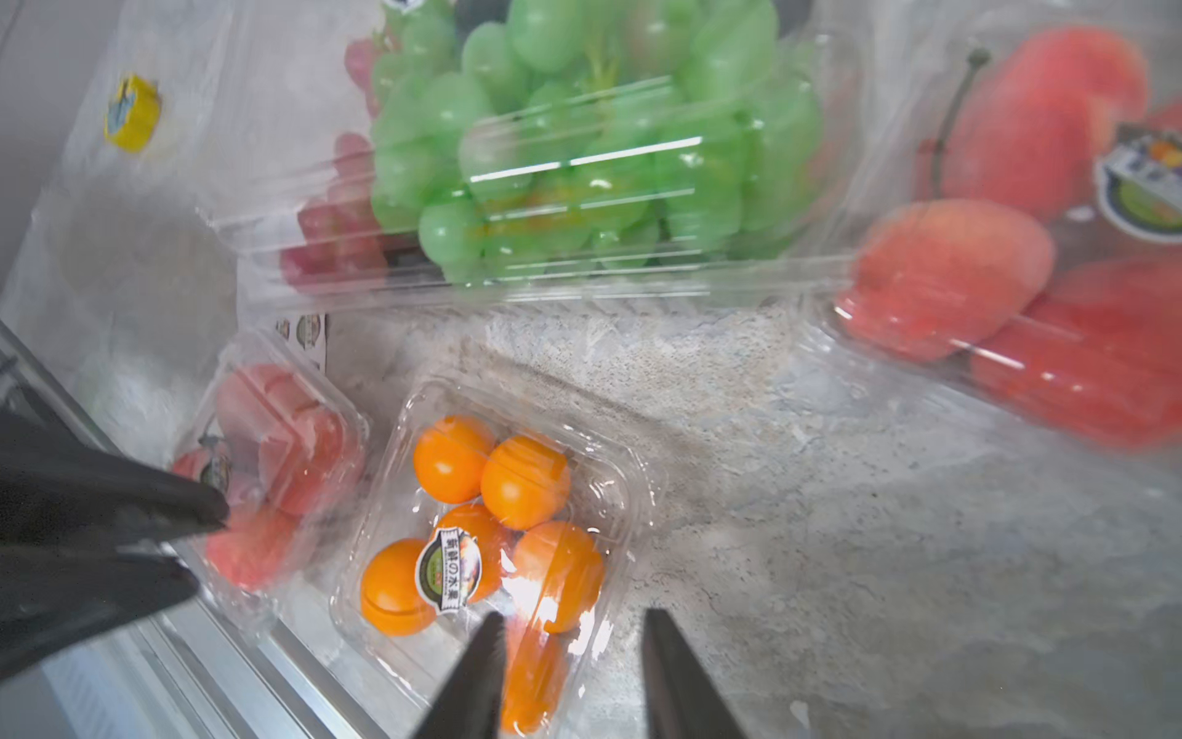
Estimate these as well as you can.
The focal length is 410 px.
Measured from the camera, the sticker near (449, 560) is 5.9 inches away.
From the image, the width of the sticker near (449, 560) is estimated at 0.9 inches.
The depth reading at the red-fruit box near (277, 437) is 7.0 inches.
